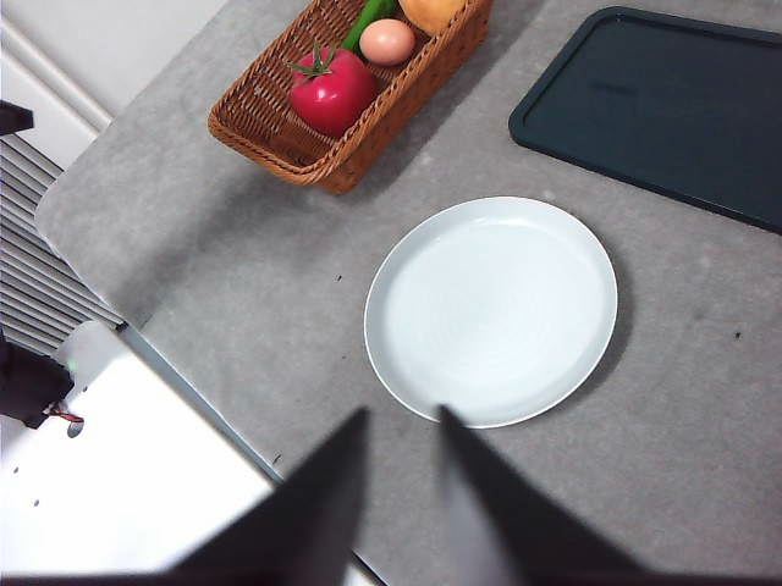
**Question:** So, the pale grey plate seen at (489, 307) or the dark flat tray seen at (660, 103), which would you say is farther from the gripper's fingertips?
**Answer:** the dark flat tray

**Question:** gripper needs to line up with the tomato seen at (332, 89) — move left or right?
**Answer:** left

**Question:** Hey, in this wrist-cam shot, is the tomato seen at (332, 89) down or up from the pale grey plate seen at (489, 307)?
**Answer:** up

